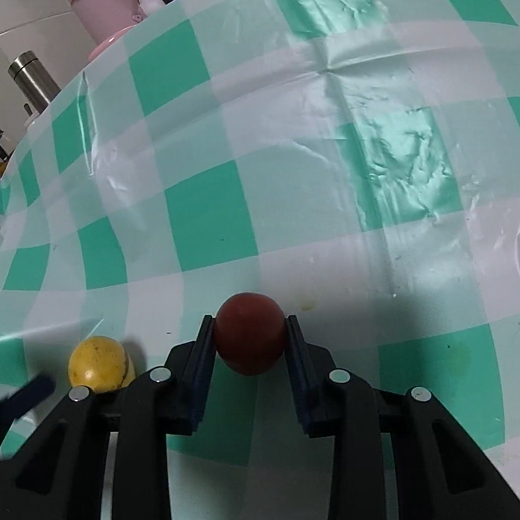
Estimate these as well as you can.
Question: Which half, top or bottom, does the yellow fruit seen at (99, 364) occupy after the frame is given a three-quarter turn anticlockwise?
Answer: top

Question: Say the yellow fruit seen at (99, 364) is blown rightward. Does it drift toward the edge or the middle of the image?
Answer: the middle

